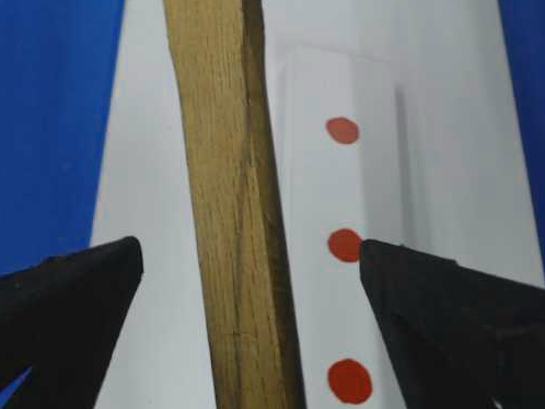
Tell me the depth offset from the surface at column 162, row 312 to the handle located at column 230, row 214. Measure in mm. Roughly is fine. -167 millimeters
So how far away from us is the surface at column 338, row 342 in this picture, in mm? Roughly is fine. 299 millimeters
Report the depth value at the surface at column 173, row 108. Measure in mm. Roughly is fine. 349 millimeters
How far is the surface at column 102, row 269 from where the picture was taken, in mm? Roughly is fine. 132 millimeters
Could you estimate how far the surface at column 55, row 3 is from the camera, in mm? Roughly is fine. 364 millimeters
